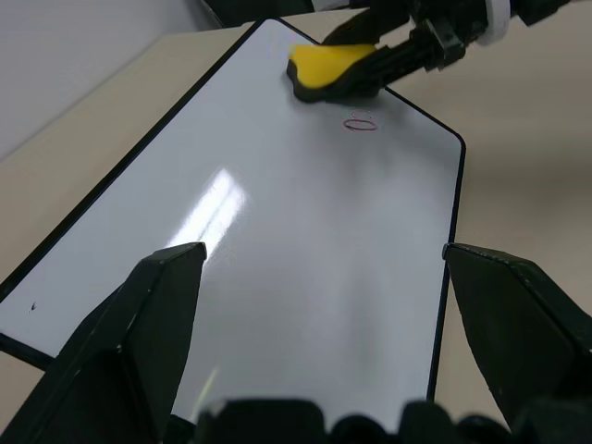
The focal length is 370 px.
Input: Tell me which of the surface at x=408, y=366 and the drawings @ x=361, y=123 sits nearer to the lens.
Output: the surface at x=408, y=366
Input: Which is closer to the camera if you compare the surface at x=543, y=300 and the surface at x=171, y=15?
Output: the surface at x=543, y=300
Input: Does the surface at x=468, y=247 lie farther from the camera than the surface at x=381, y=361? Answer yes or no.
Output: no
Input: From where this photo was taken, how far away is the surface at x=542, y=291 in cm? A rough figure will do.
Output: 7 centimetres
